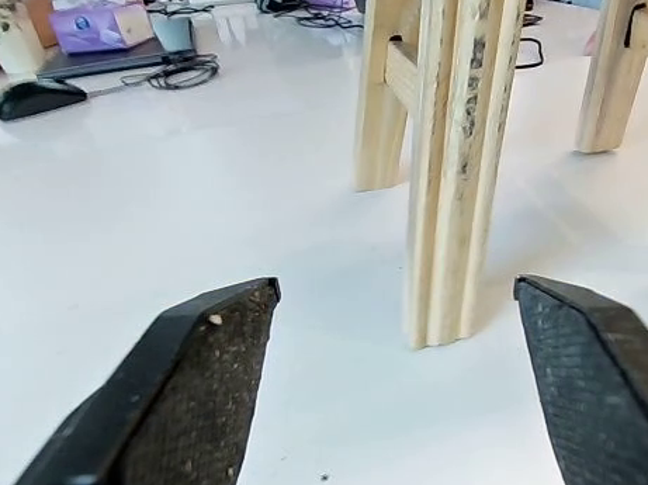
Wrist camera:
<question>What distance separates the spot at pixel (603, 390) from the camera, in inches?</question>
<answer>2.3 inches</answer>
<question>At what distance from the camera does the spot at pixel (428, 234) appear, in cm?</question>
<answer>19.0 centimetres</answer>
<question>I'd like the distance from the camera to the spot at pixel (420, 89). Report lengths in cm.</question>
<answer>17.5 centimetres</answer>
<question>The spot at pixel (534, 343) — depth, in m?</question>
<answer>0.086 metres</answer>
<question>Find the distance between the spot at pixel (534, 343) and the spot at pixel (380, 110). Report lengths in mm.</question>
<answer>255 millimetres</answer>
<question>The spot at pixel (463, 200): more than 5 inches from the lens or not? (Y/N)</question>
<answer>Y</answer>
